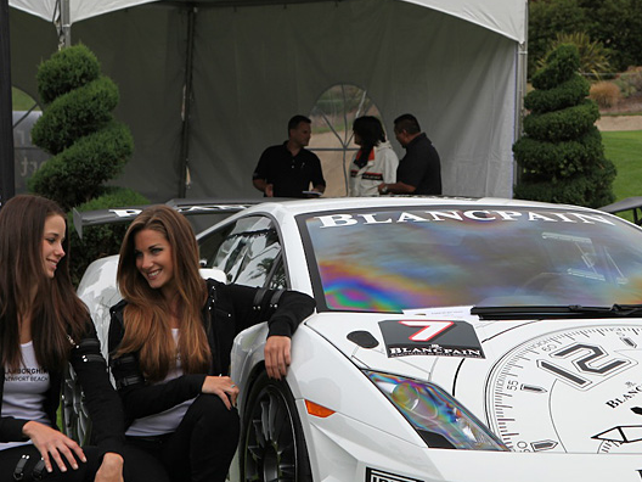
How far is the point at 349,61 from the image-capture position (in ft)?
56.7

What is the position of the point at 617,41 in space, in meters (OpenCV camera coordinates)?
(10.45, -7.04, 49.00)

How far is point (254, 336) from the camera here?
487 centimetres

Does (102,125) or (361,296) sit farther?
(102,125)

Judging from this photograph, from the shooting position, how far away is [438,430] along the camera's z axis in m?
3.83

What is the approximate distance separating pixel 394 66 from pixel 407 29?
0.51 meters

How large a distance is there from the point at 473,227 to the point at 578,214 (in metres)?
0.49

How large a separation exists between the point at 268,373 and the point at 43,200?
2.92ft

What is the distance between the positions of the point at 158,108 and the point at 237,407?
46.2 ft

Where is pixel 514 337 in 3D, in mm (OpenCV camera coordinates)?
(587, 293, 4209)

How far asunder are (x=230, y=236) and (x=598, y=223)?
1536 mm

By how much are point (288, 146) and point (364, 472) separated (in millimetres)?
10518

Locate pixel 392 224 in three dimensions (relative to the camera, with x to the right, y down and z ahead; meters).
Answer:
(0.26, -0.06, 5.09)

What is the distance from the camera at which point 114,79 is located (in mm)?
18077

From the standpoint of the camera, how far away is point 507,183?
50.2 ft

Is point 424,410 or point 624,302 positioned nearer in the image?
point 424,410

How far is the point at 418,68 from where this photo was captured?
1631 cm

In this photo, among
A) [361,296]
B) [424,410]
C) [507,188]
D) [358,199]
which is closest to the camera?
[424,410]

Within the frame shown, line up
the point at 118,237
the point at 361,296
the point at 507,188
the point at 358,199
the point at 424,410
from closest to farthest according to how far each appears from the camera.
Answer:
the point at 424,410
the point at 361,296
the point at 358,199
the point at 118,237
the point at 507,188

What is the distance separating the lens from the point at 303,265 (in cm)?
479

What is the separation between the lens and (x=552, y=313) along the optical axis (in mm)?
4468

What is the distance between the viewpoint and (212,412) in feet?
14.4

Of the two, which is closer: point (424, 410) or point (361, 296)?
point (424, 410)
